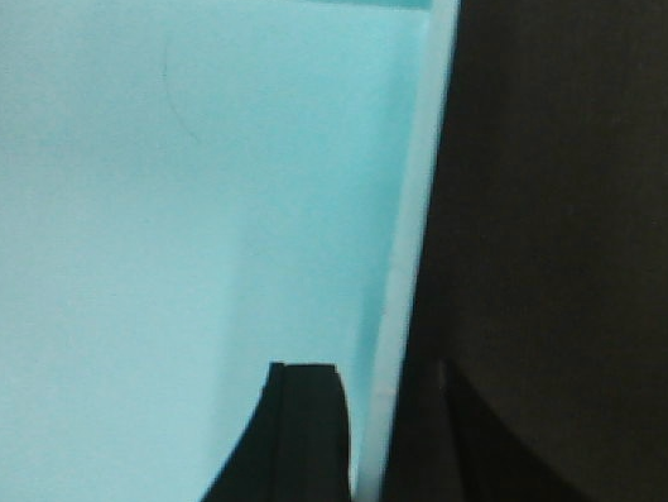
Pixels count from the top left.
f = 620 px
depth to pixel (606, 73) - 26.0 cm
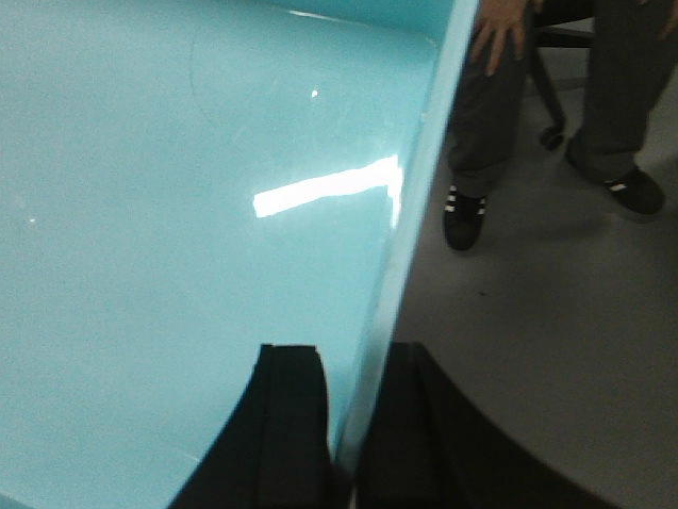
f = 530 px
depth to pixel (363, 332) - 19.9 cm
